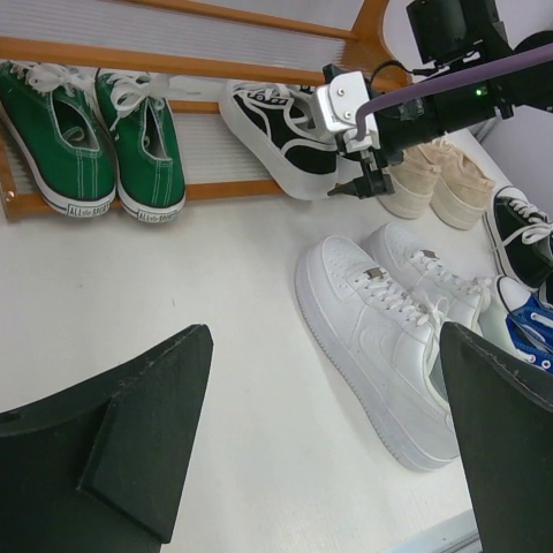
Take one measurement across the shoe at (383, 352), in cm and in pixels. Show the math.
True span ~ 12.0 cm
Edge pixels: (345, 377), (442, 315)
Span in pixels = sqrt((442 - 345)**2 + (377 - 315)**2) = 115 px
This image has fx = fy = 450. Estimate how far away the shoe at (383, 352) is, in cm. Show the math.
Distance = focal length * true span / span in pixels = 450 * 12.0 / 115 = 47.0 cm
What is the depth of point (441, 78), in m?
0.364
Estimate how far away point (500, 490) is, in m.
0.097
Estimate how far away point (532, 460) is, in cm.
8.2
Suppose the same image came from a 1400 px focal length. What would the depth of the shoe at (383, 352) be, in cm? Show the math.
Distance = focal length * true span / span in pixels = 1400 * 12.0 / 115 = 146.1 cm
